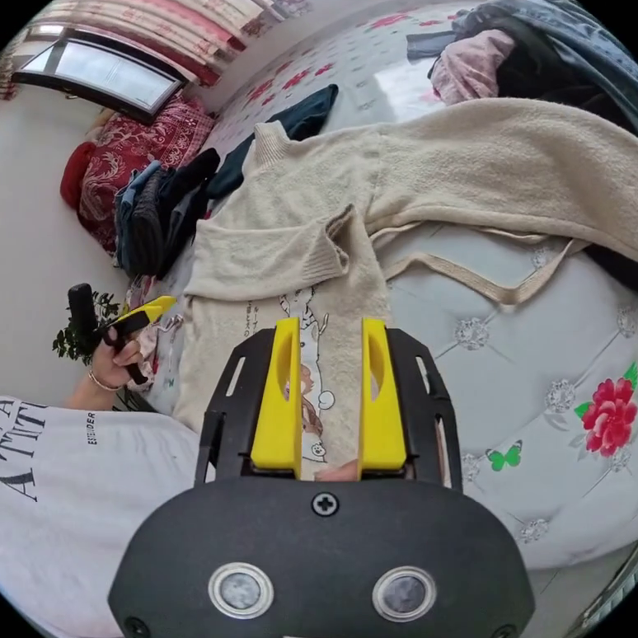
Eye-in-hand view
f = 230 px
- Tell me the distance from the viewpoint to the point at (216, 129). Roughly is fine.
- 1.03 m.
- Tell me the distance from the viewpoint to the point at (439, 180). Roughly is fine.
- 0.22 m.
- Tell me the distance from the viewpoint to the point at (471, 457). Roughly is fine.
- 0.16 m.
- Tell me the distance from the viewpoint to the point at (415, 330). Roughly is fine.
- 0.22 m.
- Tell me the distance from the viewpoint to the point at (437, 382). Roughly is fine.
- 0.08 m.
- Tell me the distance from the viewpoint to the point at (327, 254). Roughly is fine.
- 0.26 m.
